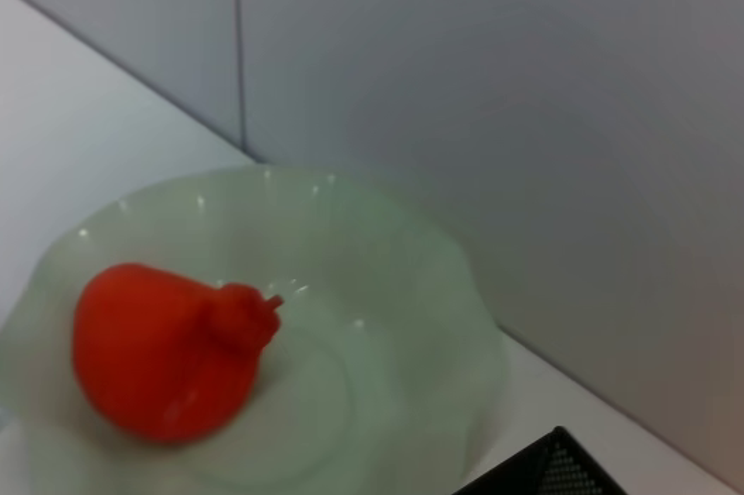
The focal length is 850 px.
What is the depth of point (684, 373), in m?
0.37
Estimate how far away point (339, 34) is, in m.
0.42
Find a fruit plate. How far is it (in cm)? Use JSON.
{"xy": [383, 363], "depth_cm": 41.9}
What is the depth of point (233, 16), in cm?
46.9
